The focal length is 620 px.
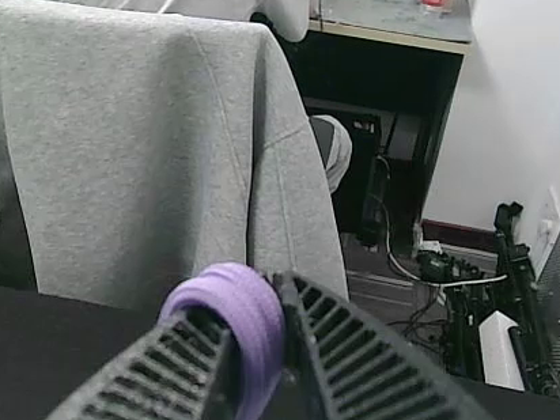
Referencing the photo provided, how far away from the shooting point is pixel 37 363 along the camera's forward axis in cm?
52.2

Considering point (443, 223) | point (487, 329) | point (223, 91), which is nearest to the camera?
point (223, 91)

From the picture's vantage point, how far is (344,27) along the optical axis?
1529 mm

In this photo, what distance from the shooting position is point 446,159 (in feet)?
6.062

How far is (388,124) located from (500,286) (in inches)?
23.86

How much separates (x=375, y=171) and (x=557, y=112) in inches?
21.90

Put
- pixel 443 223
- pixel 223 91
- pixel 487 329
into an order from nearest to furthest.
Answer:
pixel 223 91 < pixel 487 329 < pixel 443 223

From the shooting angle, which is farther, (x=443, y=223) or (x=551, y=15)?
(x=443, y=223)

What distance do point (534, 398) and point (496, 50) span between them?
4.381 feet

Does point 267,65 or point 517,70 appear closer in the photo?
point 267,65

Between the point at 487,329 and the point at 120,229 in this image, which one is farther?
the point at 487,329

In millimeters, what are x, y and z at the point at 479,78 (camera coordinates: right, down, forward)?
(565, -374, 1701)

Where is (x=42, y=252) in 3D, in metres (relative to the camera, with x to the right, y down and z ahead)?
(-0.267, 0.047, 0.714)

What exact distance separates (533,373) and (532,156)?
28.25 inches

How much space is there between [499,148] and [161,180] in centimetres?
134.2

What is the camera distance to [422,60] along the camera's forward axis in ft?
5.795

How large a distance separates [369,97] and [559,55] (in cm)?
55.2

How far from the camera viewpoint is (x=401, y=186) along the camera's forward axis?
2027 millimetres

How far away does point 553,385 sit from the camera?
1243mm

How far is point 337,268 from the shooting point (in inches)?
28.92

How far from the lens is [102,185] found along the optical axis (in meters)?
0.684

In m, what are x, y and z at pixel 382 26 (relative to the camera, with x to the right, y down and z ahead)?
(0.262, -0.468, 1.533)

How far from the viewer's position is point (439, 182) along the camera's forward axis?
189.5 cm
